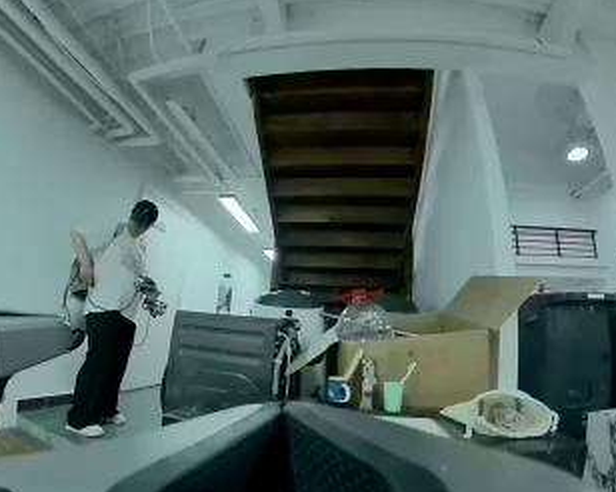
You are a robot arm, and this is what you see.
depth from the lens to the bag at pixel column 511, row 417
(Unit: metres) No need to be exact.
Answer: 0.7 metres
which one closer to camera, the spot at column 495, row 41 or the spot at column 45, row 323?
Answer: The spot at column 45, row 323
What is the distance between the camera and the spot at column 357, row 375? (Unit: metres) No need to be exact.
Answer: 1.0 metres
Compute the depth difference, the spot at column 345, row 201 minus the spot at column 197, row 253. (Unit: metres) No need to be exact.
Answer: -1.1 metres
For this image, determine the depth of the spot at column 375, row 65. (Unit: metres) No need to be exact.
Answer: 1.7 metres
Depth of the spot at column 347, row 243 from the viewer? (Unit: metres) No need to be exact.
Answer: 2.8 metres
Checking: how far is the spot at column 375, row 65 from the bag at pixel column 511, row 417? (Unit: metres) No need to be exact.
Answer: 1.9 metres
